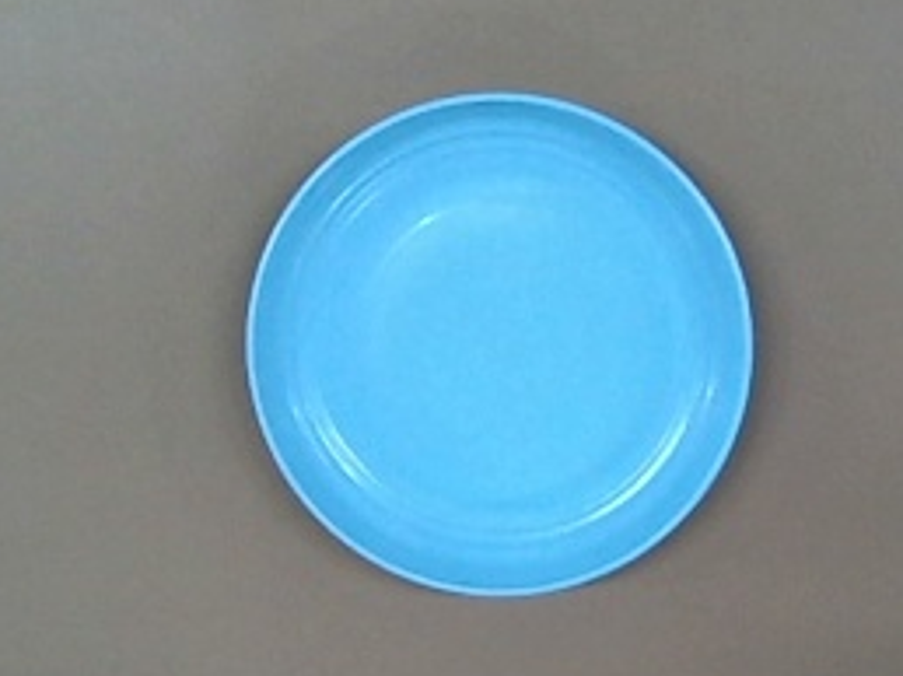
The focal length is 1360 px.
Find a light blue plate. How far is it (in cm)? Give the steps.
Position in the image: (498, 330)
Edges: (250, 345), (750, 345)
Apparent size = 750 - 250 = 500 px
Real size ~ 19.9 cm
Depth = focal length * real size / apparent size = 1360 * 19.9 / 500 = 54.1 cm
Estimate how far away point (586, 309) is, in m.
0.55
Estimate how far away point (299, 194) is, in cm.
52.6
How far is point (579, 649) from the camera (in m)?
0.58
